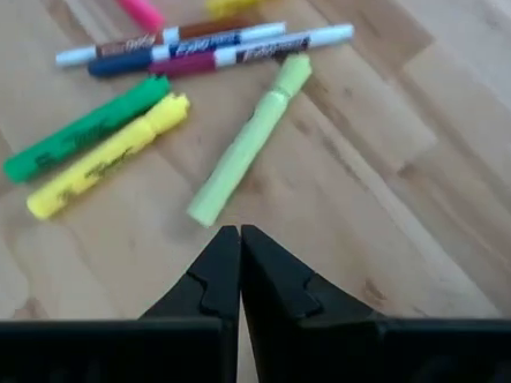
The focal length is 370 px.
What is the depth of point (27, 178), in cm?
24.8
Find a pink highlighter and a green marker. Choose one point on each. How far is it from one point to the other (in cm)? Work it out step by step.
Pink highlighter: at (144, 13), depth ≈ 26.2 cm
Green marker: at (109, 118), depth ≈ 24.2 cm
Difference across the image ≈ 8.0 cm
Depth difference = 26.2 − 24.2 = 2.0 cm
Straight-line distance = √(difference across the image² + depth difference²) = √(8.0² + 2.0²) = 8.2 cm
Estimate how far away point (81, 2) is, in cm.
27.8
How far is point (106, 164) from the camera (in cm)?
23.8
